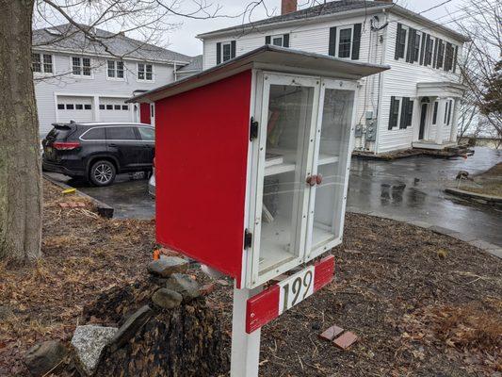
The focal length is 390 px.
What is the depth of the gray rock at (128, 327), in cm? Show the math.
Endpoints: (150, 306), (111, 348)
True span ~ 31.3 cm
Span in pixels = sqrt((150 - 111)**2 + (348 - 306)**2) = 57 px
Depth = focal length * true span / span in pixels = 390 * 31.3 / 57 = 214.2 cm
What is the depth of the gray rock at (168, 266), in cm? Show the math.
Endpoints: (147, 265), (187, 266)
True span ~ 26.2 cm
Span in pixels = sqrt((187 - 147)**2 + (266 - 265)**2) = 40 px
Depth = focal length * true span / span in pixels = 390 * 26.2 / 40 = 255.4 cm
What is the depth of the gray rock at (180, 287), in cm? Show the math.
Endpoints: (169, 276), (199, 295)
True span ~ 21.6 cm
Span in pixels = sqrt((199 - 169)**2 + (295 - 276)**2) = 36 px
Depth = focal length * true span / span in pixels = 390 * 21.6 / 36 = 234.0 cm
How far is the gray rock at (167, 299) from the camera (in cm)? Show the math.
Endpoints: (152, 294), (181, 303)
True span ~ 17.5 cm
Span in pixels = sqrt((181 - 152)**2 + (303 - 294)**2) = 30 px
Depth = focal length * true span / span in pixels = 390 * 17.5 / 30 = 227.5 cm
